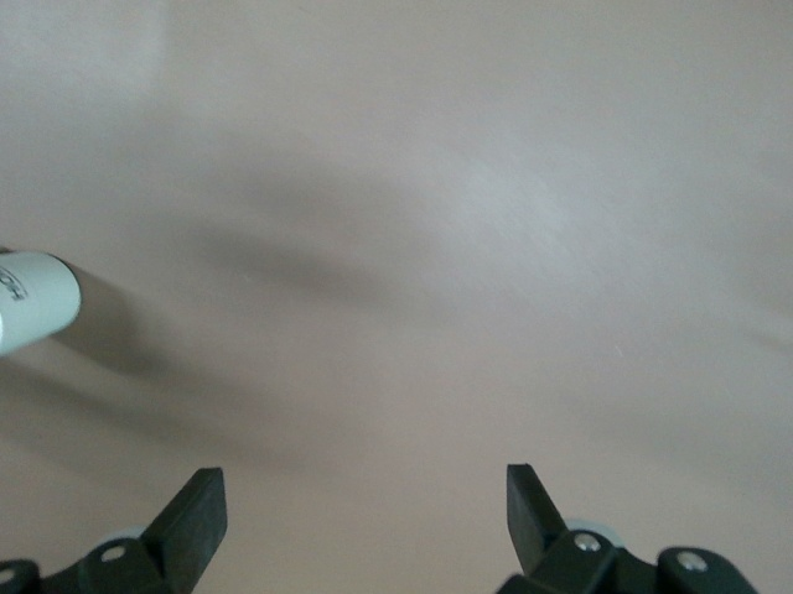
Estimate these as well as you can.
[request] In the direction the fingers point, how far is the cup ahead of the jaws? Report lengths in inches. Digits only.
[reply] 9.6
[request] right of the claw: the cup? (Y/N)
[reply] N
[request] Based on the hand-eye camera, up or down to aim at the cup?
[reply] up
